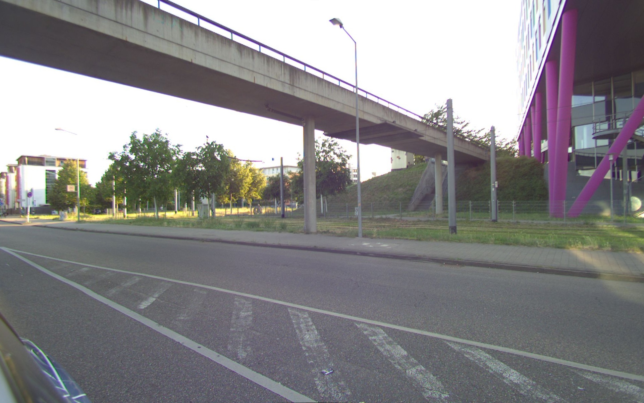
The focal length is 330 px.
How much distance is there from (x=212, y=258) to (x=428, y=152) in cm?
2542

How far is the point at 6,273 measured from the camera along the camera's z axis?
24.7ft

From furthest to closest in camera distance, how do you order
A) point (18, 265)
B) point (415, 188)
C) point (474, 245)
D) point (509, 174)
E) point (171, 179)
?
point (415, 188) > point (509, 174) > point (171, 179) > point (474, 245) > point (18, 265)

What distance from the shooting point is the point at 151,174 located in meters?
30.2

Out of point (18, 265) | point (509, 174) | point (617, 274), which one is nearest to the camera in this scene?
point (617, 274)

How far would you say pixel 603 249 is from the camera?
9.75 m

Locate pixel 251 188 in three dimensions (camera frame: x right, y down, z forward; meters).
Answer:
(-11.48, -1.95, 58.75)

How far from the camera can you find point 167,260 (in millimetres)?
9497

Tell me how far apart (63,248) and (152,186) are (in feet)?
48.3

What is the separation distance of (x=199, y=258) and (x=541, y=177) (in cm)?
3389

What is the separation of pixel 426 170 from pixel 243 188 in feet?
95.0

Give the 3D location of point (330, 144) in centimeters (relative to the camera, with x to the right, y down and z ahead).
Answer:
(137, -536, 3337)

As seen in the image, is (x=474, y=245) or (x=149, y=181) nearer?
(x=474, y=245)

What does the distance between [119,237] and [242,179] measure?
121ft

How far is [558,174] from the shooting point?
22925mm

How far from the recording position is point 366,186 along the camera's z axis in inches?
1799

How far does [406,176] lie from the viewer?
43.3 meters

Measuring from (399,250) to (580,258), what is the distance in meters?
4.60

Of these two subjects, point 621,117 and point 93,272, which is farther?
point 621,117

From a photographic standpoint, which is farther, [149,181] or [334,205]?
[334,205]

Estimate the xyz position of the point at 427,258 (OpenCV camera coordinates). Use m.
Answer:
(3.08, 1.56, 9.30)

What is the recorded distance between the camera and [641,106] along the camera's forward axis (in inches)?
883

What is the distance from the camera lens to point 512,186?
3248 cm
